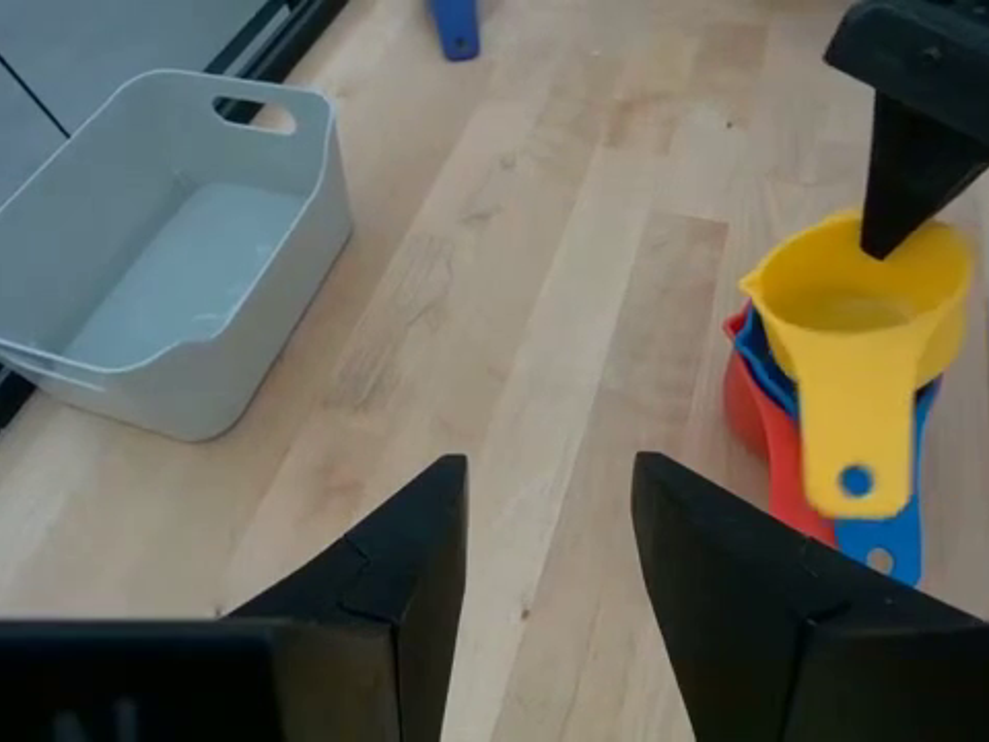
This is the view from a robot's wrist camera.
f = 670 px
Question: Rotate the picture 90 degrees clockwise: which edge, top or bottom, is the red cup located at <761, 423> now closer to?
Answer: bottom

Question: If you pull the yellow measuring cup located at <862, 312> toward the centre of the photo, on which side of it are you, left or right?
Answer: left

